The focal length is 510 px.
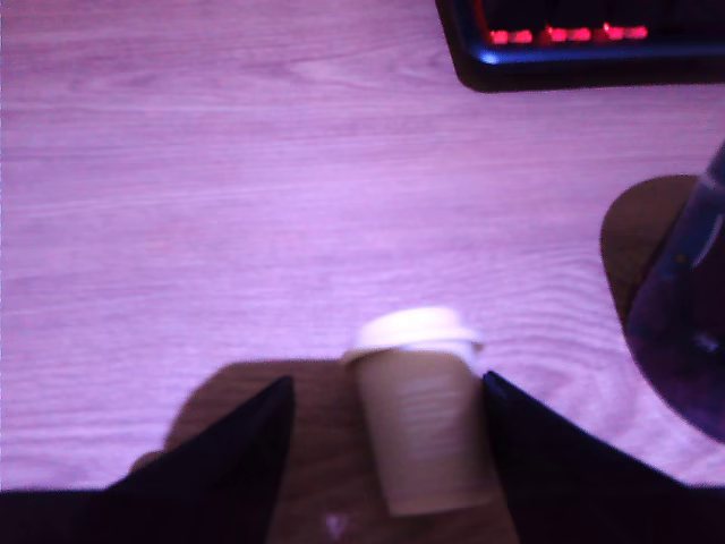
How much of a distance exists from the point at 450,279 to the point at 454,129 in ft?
0.237

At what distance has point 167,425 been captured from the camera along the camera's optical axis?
0.138m

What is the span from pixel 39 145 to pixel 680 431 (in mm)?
236

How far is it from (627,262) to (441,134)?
3.31 inches

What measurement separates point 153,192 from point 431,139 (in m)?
0.106

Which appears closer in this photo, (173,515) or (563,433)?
(173,515)

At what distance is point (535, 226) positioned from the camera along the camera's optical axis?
180mm

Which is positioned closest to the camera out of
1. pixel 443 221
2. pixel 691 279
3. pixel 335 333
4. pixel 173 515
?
pixel 173 515

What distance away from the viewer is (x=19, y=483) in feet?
0.424

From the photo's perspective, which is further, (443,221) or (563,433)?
(443,221)

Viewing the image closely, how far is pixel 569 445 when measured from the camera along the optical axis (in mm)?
89

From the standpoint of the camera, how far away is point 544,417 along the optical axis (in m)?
0.101

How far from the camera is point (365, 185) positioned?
0.618 ft

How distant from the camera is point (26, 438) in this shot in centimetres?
13.6

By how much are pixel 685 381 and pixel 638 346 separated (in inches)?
0.71

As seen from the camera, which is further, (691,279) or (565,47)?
(565,47)

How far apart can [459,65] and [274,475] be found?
7.54 inches

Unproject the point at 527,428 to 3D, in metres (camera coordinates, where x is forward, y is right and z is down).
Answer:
(0.097, 0.030, 0.029)

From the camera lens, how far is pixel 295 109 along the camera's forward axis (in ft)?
0.690

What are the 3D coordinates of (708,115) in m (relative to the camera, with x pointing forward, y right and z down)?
(0.215, 0.144, -0.068)

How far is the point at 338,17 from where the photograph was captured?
9.72 inches

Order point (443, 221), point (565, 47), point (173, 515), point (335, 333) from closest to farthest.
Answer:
point (173, 515)
point (335, 333)
point (443, 221)
point (565, 47)

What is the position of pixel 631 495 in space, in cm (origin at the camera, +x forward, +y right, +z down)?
(6.6, 3.4, 2.8)
